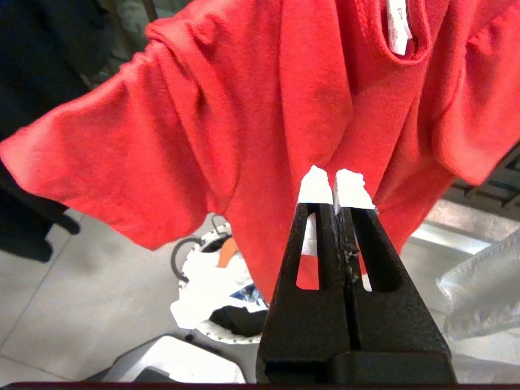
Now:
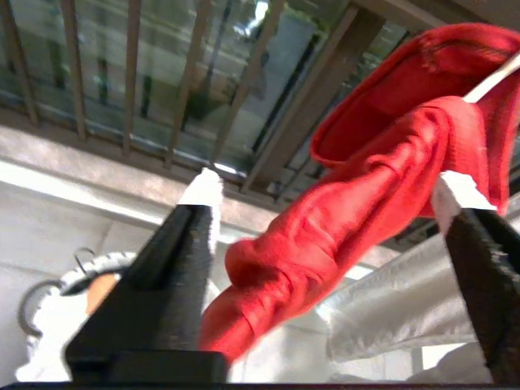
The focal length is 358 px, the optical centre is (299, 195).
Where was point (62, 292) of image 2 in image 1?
[202, 249]
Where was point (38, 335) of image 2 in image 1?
[186, 280]
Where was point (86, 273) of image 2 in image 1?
[219, 235]
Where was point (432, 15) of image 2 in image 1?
out of view
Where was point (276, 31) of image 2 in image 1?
out of view
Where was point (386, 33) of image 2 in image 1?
out of view
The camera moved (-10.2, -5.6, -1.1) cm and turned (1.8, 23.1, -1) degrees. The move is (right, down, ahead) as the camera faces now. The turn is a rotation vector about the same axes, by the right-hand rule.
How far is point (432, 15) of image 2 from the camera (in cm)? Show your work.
Same point in image 1: out of view, so can't triangulate
Depth: about 56.8 cm
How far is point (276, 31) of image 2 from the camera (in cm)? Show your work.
Same point in image 1: out of view, so can't triangulate
Depth: about 72.6 cm
